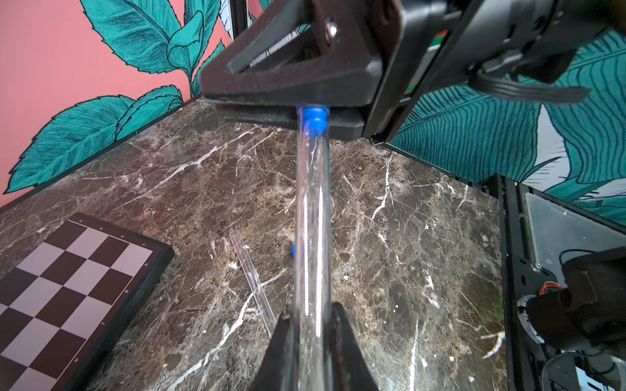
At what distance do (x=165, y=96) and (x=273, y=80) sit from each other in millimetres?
549

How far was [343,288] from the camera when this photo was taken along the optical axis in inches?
12.69

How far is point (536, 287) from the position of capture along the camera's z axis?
1.167 feet

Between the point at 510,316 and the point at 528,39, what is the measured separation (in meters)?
0.40

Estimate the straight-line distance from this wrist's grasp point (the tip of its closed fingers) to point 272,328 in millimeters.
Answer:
224

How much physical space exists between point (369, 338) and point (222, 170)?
35.4 centimetres

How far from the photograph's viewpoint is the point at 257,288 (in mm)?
306

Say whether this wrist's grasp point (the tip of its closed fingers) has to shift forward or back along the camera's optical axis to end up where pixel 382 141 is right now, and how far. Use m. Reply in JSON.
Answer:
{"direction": "forward", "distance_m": 0.051}

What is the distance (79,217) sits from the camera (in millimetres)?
303

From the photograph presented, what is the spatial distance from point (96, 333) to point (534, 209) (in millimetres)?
761

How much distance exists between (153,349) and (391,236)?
0.36 metres

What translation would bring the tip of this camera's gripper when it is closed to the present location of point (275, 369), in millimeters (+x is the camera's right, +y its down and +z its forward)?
(-9, -6, -37)

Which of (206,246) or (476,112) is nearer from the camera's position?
(206,246)

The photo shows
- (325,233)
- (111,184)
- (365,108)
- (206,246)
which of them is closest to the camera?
(325,233)

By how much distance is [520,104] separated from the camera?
1.393 ft

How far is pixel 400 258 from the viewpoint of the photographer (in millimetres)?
364

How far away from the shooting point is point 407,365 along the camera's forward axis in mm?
277

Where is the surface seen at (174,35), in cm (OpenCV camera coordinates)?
(-29.0, -31.4, 47.7)

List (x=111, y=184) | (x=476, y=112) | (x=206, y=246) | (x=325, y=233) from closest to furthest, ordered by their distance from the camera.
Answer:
(x=325, y=233), (x=206, y=246), (x=111, y=184), (x=476, y=112)

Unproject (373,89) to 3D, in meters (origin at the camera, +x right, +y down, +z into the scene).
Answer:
(0.027, -0.039, 0.091)

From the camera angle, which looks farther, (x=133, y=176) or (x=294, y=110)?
(x=133, y=176)

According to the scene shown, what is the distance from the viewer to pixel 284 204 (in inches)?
15.59

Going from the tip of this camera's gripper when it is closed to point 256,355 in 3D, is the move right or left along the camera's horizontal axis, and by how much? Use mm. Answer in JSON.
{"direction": "left", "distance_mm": 62}

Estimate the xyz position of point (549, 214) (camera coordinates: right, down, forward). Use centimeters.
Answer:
(51.6, 5.1, 46.6)

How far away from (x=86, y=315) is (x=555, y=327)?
565 millimetres

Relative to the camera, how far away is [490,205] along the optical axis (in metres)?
0.46
